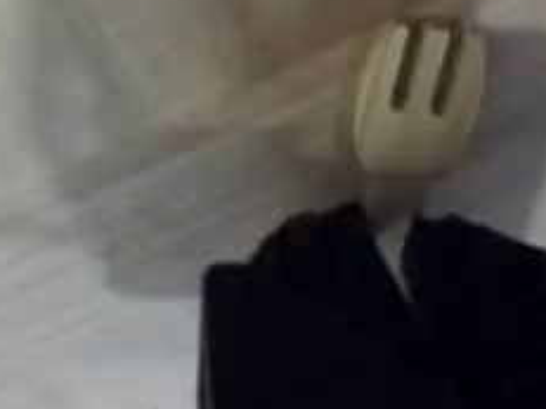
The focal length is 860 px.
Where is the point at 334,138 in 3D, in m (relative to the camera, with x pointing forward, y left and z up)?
(0.196, -0.014, 0.015)

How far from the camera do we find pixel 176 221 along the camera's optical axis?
7.95 inches

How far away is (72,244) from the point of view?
200mm

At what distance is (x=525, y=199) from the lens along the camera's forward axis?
0.719ft

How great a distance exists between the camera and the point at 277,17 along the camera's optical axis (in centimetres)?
17.6

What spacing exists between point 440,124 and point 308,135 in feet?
0.11

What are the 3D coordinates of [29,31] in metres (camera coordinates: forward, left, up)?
(0.167, 0.049, 0.034)

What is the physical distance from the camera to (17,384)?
22.4 cm

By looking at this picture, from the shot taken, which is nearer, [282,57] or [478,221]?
[282,57]

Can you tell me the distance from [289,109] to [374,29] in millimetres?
25

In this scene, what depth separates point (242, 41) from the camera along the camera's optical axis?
0.18 metres

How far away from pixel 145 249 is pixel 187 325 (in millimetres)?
28

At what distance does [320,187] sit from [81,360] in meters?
0.08

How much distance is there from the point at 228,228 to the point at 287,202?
15 millimetres

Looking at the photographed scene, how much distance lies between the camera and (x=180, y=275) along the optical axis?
212mm

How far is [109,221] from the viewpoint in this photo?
0.20 m

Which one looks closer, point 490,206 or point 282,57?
point 282,57

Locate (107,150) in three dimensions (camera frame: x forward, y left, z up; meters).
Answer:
(0.186, 0.036, 0.012)

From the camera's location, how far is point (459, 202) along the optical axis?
21.5 centimetres

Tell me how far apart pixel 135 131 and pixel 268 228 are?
0.04 metres
